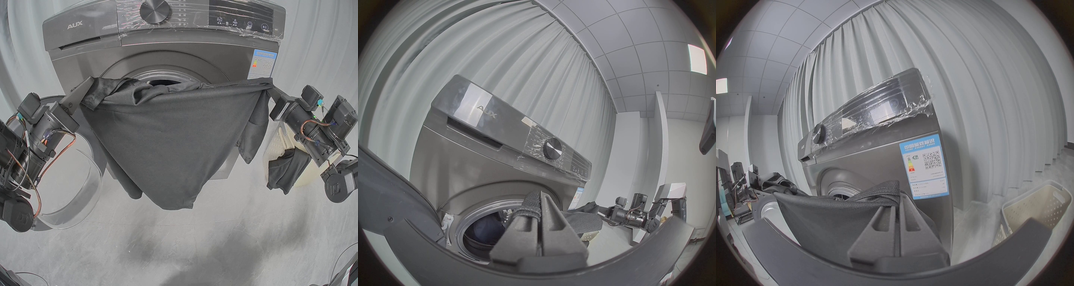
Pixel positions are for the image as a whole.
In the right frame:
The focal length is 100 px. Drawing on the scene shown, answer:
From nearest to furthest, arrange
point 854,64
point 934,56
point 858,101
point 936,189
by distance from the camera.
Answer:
point 936,189 → point 858,101 → point 934,56 → point 854,64

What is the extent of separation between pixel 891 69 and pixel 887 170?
88.1cm

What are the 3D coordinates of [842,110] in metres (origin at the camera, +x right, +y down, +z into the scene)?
(-0.128, -0.079, 0.209)

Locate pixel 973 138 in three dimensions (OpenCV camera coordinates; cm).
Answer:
(58.7, -3.1, 60.6)

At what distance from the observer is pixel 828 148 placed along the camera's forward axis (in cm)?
23.2

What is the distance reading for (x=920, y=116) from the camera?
5.84 inches

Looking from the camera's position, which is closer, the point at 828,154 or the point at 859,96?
the point at 859,96

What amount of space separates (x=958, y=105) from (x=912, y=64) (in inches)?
19.19

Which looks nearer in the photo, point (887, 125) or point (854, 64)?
point (887, 125)

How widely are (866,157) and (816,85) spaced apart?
1.581 meters

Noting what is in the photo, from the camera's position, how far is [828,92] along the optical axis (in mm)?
937

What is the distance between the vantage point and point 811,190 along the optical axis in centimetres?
35.3

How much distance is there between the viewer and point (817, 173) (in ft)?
0.939

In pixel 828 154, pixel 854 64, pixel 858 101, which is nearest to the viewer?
pixel 858 101

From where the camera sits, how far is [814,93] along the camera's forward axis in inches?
39.74

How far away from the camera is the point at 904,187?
17.2 centimetres

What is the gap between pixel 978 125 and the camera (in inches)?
21.94

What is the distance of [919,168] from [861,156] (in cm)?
12.0

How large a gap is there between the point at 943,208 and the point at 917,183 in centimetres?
7.5

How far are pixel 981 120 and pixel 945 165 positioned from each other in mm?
678

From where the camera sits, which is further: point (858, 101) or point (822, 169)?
point (822, 169)

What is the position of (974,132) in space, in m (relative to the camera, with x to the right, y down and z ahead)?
(0.583, -0.076, 0.592)

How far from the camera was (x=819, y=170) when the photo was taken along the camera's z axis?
278 mm
